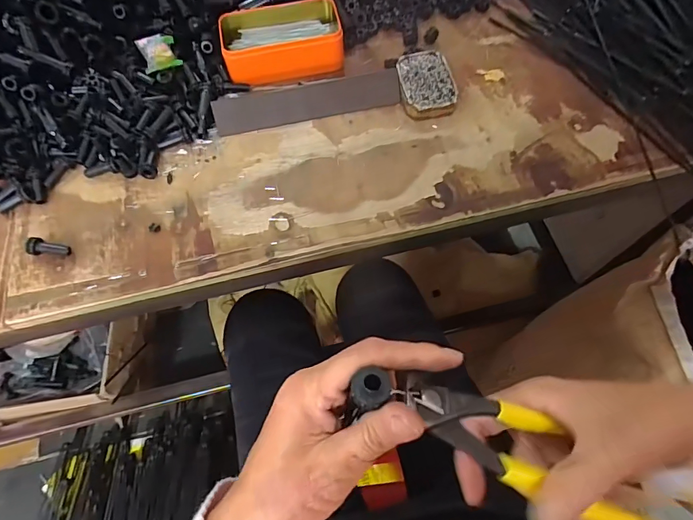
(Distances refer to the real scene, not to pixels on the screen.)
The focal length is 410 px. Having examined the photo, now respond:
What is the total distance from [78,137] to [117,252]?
151mm

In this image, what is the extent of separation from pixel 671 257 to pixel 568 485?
51.1 cm

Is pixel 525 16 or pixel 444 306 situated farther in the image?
pixel 444 306

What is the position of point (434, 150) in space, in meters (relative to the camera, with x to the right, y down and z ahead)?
(0.098, -0.122, 0.454)

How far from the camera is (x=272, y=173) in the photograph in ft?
1.49

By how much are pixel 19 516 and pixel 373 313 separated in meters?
1.05

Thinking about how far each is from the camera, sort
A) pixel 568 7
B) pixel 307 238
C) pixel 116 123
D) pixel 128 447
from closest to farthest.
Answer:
pixel 307 238
pixel 116 123
pixel 568 7
pixel 128 447

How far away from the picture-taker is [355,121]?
0.48m

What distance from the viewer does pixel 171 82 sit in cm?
49.7

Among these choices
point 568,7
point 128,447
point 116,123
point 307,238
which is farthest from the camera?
point 128,447

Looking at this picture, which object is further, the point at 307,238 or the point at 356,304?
the point at 356,304

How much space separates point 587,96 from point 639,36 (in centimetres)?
10.1

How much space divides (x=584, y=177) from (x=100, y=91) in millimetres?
544

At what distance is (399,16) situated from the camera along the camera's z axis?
0.53 metres

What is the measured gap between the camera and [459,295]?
41.58 inches

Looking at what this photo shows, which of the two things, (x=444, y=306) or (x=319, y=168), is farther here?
(x=444, y=306)

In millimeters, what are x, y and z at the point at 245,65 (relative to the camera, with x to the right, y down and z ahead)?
(-121, -233, 488)

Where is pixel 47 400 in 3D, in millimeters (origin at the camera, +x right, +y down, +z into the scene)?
(-624, 294, 850)

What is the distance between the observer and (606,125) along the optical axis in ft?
1.48

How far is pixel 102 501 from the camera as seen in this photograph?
2.990 ft

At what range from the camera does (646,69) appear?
0.47 meters

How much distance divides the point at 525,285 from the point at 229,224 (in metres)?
0.82

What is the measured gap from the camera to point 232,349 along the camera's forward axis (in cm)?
45.6
